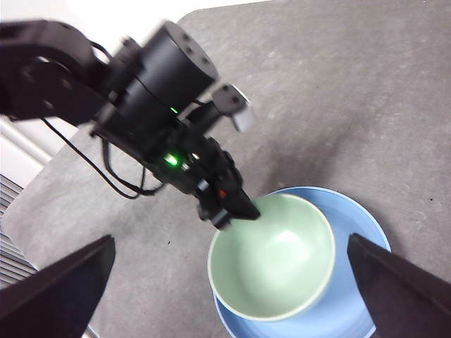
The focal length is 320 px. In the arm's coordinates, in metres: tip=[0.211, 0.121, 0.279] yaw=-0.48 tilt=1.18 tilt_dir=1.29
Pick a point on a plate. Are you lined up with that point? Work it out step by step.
Plate: pixel (337, 203)
Spot straight below the gripper: below the image
Error right in the image ≈ 0.030 m
Error up in the image ≈ 0.168 m
Image right, in the arm's axes = (cos(yaw), sin(yaw)) = (cos(-0.48), sin(-0.48)) = (0.887, -0.462)
Image up, in the arm's axes = (-sin(yaw), cos(yaw)) = (0.462, 0.887)
Move = error right × image right + error up × image up = 0.030 × (0.887, -0.462) + 0.168 × (0.462, 0.887) = (0.104, 0.135) m
New position = tip + move = (0.211, 0.121) + (0.104, 0.135) = (0.315, 0.256) m
Distance to move = √(0.104² + 0.135²) = 0.170 m
Lined up (within 0.02 m)? 0.170 ≥ 0.02, so no
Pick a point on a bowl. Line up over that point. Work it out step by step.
Bowl: pixel (272, 257)
Spot straight below the gripper: below the image
Error right in the image ≈ -0.056 m
Error up in the image ≈ 0.115 m
Image right, in the arm's axes = (cos(yaw), sin(yaw)) = (cos(-0.48), sin(-0.48)) = (0.887, -0.462)
Image up, in the arm's axes = (-sin(yaw), cos(yaw)) = (0.462, 0.887)
Move = error right × image right + error up × image up = -0.056 × (0.887, -0.462) + 0.115 × (0.462, 0.887) = (0.003, 0.128) m
New position = tip + move = (0.211, 0.121) + (0.003, 0.128) = (0.214, 0.249) m
Distance to move = √(0.003² + 0.128²) = 0.128 m
Lined up before the move (within 0.02 m)? 0.128 ≥ 0.02, so no
